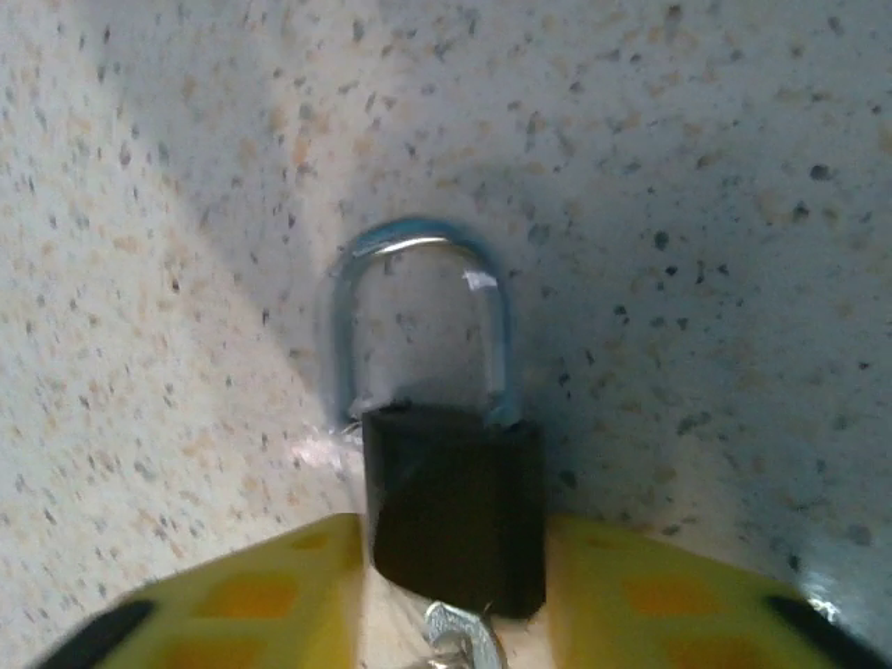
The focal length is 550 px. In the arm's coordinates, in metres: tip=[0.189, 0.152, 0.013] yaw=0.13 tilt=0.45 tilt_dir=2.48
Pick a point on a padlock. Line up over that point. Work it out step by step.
Padlock: at (449, 509)
Going straight down, the gripper lands at: (456, 542)
Error right in the image ≈ 0.000 m
Error up in the image ≈ 0.008 m
Image right, in the arm's axes = (cos(yaw), sin(yaw)) = (cos(0.13), sin(0.13)) = (0.992, 0.130)
Image up, in the arm's axes = (-sin(yaw), cos(yaw)) = (-0.130, 0.992)
Move = error right * image right + error up * image up = 0.000 * (0.992, 0.130) + 0.008 * (-0.130, 0.992) = (-0.001, 0.008) m
New position = tip + move = (0.189, 0.152) + (-0.001, 0.008) = (0.188, 0.160) m
Distance to move = sqrt((-0.001)^2 + 0.008^2) = 0.008 m
Lined up before moving (within 0.02 m)? 0.008 < 0.02, so yes
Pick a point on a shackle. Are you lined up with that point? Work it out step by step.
Shackle: at (411, 244)
Going straight down, the gripper lands at: (456, 542)
Error right in the image ≈ -0.009 m
Error up in the image ≈ 0.051 m
Image right, in the arm's axes = (cos(yaw), sin(yaw)) = (cos(0.13), sin(0.13)) = (0.992, 0.130)
Image up, in the arm's axes = (-sin(yaw), cos(yaw)) = (-0.130, 0.992)
Move = error right * image right + error up * image up = -0.009 * (0.992, 0.130) + 0.051 * (-0.130, 0.992) = (-0.016, 0.049) m
New position = tip + move = (0.189, 0.152) + (-0.016, 0.049) = (0.173, 0.201) m
Distance to move = sqrt((-0.016)^2 + 0.049^2) = 0.052 m
Lined up (within 0.02 m)? 0.052 >= 0.02, so no
